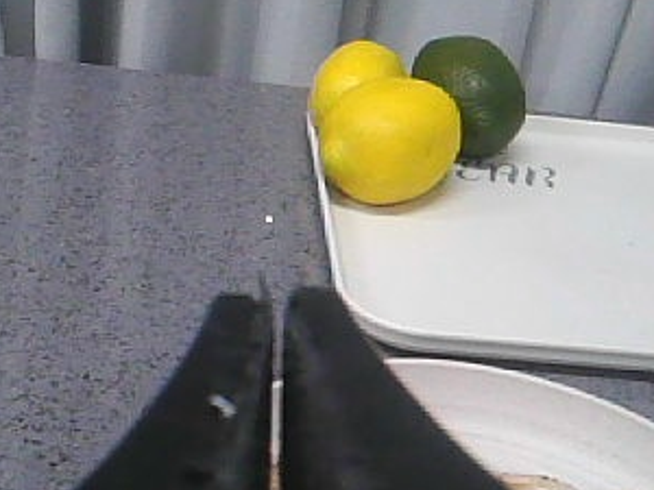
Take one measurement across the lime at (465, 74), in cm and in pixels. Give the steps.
Actual size ≈ 7.2 cm
Opposite edges: (443, 38), (507, 142)
Size in pixels = √((507 - 443)² + (142 - 38)²) = 122 px
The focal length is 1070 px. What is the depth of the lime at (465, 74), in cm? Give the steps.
Depth = focal length × actual size / size in pixels = 1070 × 7.2 / 122 = 63.1 cm
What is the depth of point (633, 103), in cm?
74.5
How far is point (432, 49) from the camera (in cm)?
62.6
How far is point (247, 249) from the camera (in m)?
0.500
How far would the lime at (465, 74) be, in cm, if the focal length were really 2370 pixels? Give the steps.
Depth = focal length × actual size / size in pixels = 2370 × 7.2 / 122 = 139.9 cm
